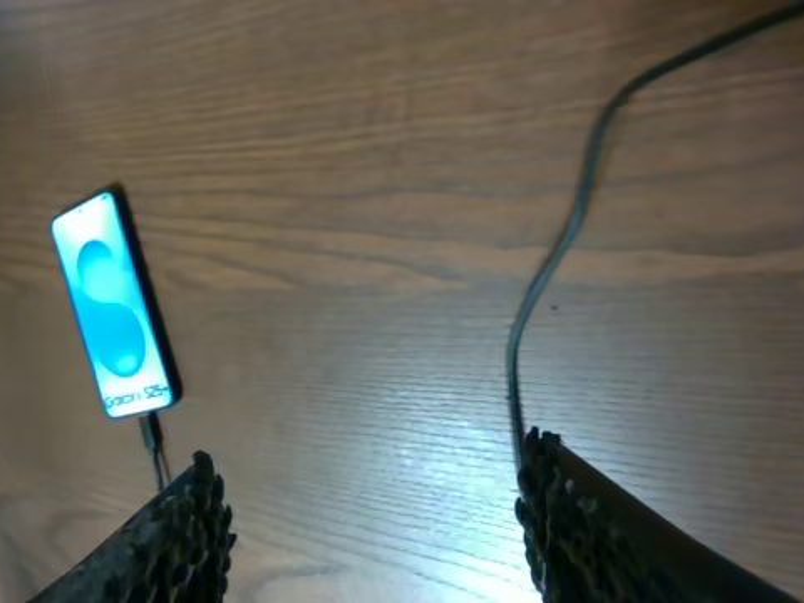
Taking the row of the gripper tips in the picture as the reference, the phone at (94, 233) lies above it.
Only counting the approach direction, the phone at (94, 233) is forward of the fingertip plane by 0.294 m.
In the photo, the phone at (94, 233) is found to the left of the gripper.
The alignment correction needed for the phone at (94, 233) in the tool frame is 0.186 m left and 0.046 m down.
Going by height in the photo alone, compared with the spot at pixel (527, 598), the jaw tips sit higher.
